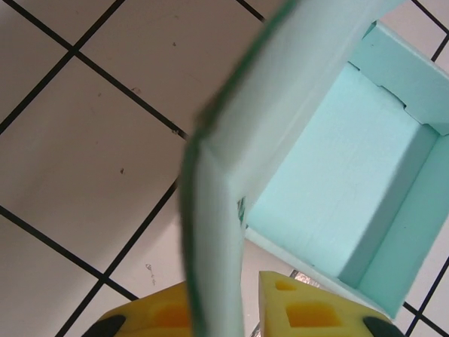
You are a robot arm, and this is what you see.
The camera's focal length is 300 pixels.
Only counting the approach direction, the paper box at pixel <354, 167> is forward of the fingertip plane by 5 inches.
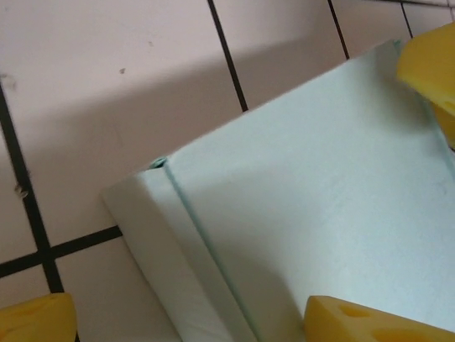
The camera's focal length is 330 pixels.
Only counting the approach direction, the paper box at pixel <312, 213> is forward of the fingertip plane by 1 inch.
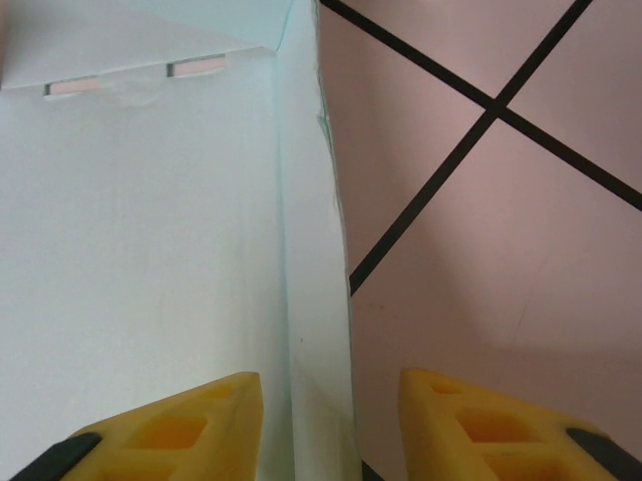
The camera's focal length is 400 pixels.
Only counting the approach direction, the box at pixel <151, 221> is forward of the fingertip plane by 2 inches.
